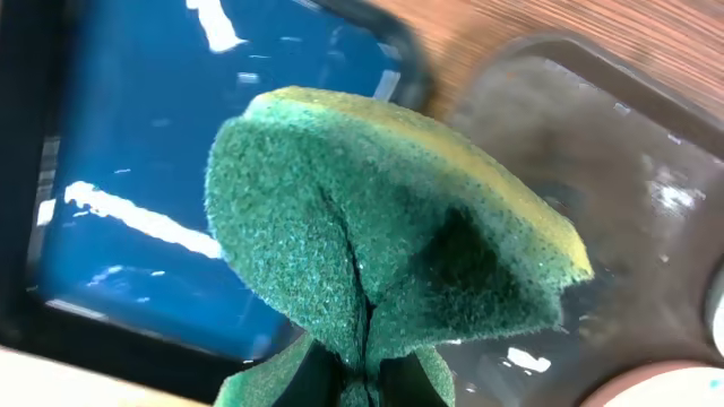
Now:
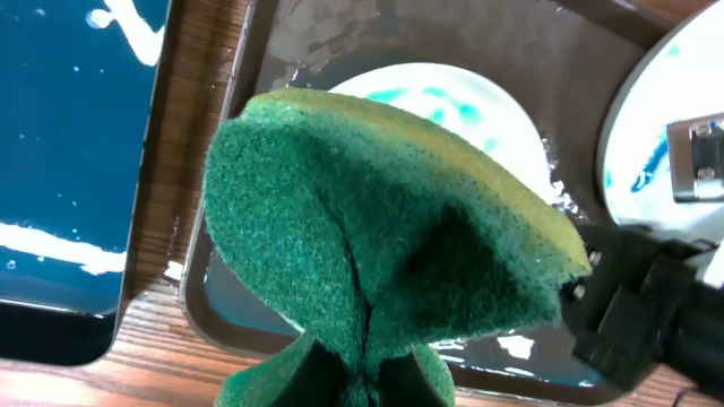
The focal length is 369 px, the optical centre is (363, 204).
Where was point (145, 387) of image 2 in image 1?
out of view
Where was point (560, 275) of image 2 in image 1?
on the gripper
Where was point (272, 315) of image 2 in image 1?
hidden
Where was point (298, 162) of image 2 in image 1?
moved
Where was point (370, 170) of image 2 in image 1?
moved
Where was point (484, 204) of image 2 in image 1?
moved
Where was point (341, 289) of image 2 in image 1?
moved
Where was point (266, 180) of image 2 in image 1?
moved
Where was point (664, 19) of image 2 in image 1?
out of view
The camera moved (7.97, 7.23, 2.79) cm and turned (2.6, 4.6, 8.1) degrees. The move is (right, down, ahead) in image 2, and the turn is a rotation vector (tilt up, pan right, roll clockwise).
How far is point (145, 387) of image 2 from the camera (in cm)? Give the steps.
In image 1: out of view, so can't triangulate
Estimated depth: about 27.3 cm
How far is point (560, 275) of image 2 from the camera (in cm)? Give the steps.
In image 1: it moves with the camera, so can't triangulate
Estimated depth: about 6.1 cm
